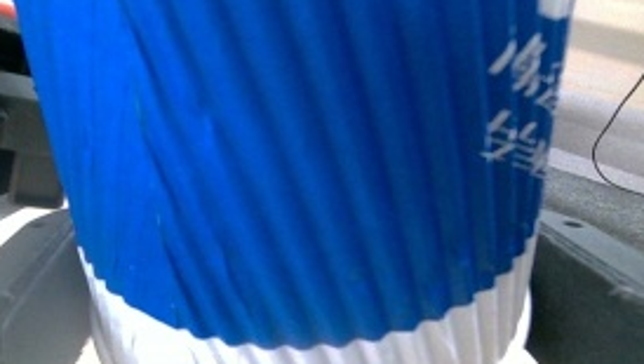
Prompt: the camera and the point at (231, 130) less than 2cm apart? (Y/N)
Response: N

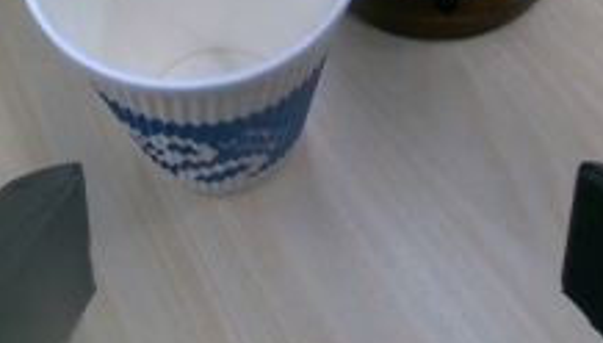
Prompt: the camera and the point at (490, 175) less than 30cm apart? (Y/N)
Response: Y

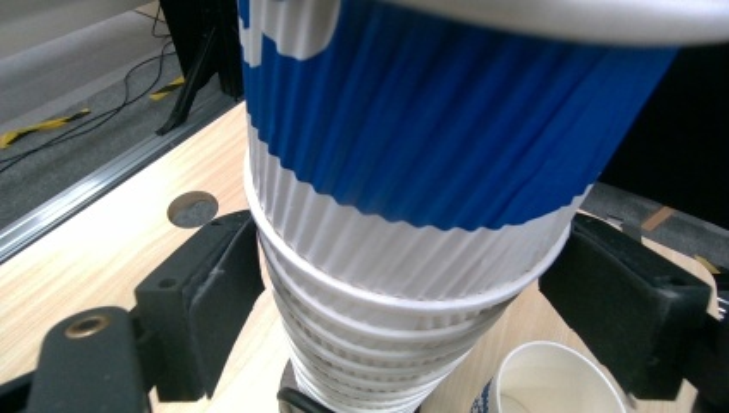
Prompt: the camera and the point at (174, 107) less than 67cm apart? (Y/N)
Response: N

